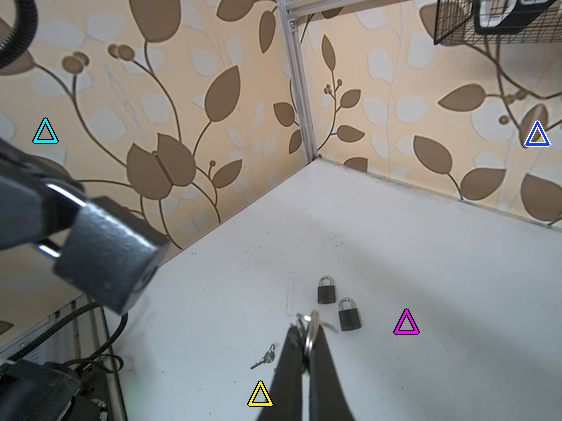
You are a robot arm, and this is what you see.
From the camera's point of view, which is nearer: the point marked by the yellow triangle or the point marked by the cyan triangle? The point marked by the yellow triangle.
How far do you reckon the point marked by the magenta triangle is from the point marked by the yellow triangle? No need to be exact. 24cm.
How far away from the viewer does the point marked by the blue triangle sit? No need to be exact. 38cm.
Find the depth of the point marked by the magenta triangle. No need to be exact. 36cm.
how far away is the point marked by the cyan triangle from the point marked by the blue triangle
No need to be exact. 91cm.
